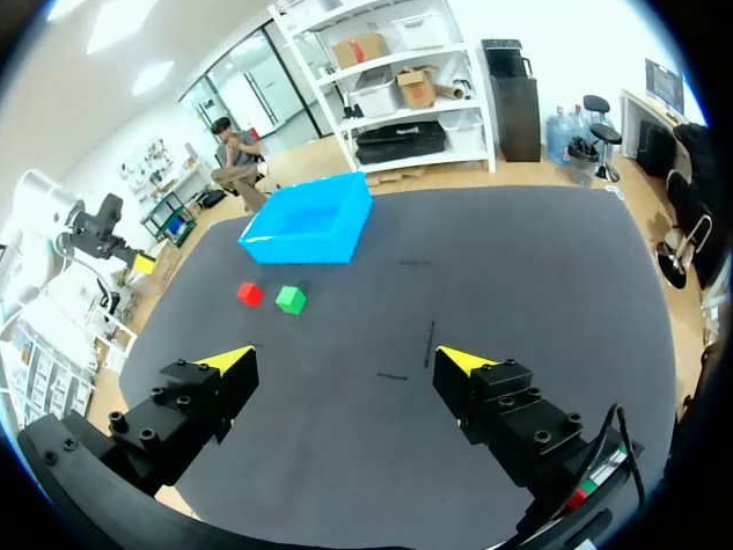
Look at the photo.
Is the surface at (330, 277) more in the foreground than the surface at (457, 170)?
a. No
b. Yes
b.
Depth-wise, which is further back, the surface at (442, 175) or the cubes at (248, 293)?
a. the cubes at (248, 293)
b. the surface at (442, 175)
b.
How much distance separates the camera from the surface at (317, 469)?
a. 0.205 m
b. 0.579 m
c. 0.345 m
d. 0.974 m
a.
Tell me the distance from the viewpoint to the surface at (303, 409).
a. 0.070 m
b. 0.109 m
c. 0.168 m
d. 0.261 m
d.
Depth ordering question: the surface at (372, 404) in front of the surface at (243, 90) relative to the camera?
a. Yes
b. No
a.
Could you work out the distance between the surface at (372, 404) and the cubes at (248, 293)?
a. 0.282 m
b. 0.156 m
a.
